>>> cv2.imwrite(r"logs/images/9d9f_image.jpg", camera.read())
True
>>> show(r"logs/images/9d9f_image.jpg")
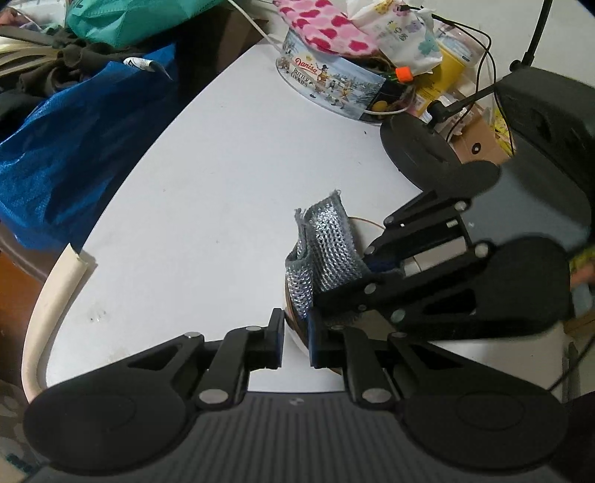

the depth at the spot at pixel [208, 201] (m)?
0.234 m
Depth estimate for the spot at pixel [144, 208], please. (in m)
0.210 m
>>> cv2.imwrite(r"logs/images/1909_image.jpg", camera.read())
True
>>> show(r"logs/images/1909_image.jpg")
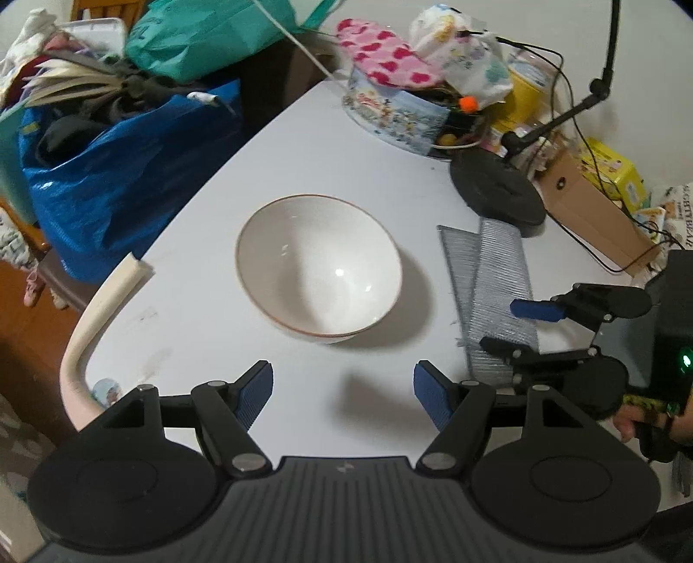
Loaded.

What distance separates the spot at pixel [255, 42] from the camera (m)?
0.397 m
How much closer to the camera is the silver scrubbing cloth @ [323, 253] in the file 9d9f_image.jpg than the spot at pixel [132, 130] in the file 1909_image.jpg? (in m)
0.125 m
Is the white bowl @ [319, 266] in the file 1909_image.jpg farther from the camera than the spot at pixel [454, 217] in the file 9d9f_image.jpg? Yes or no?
Yes
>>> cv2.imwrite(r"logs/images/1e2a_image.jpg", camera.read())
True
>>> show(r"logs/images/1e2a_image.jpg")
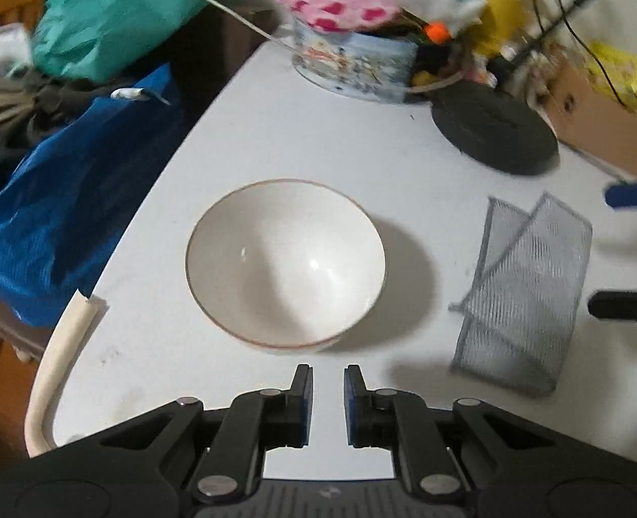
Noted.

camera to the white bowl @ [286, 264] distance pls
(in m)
0.259 m
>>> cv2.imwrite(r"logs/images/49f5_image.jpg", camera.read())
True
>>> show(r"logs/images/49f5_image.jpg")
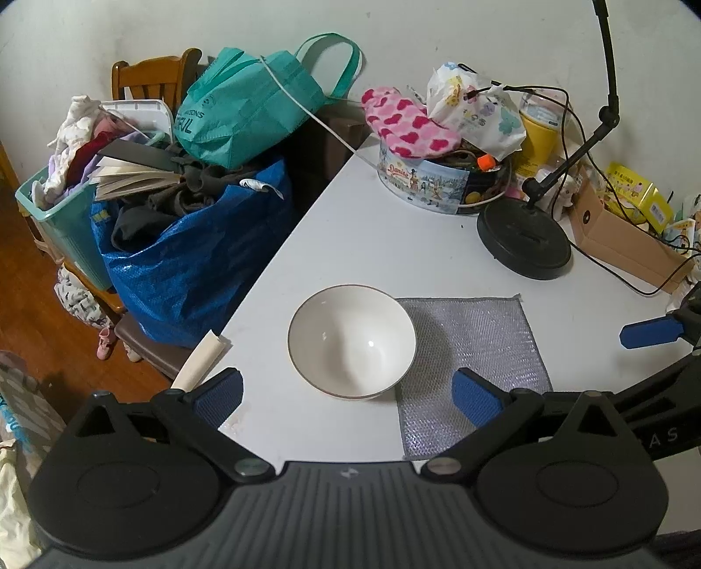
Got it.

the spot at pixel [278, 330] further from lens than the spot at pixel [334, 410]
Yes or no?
Yes
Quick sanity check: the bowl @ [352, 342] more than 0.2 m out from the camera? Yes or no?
Yes
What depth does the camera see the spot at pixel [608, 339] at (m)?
0.361 m
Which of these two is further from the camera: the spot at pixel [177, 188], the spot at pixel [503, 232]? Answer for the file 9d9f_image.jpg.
The spot at pixel [177, 188]
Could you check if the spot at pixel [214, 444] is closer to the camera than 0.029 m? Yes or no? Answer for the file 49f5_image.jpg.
No
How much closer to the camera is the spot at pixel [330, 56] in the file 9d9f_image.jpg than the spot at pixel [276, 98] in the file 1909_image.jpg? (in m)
0.222 m
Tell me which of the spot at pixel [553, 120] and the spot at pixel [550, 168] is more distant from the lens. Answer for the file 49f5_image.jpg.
The spot at pixel [550, 168]
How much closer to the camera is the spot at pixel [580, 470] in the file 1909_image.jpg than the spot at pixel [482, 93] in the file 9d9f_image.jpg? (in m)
0.277 m
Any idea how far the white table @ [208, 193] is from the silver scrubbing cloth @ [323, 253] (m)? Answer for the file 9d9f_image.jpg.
0.134 m
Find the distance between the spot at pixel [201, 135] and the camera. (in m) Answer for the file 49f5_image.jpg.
0.452 m
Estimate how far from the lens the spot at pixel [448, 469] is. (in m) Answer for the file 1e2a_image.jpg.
0.061 m
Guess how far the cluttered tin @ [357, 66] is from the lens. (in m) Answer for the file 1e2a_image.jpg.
0.389 m
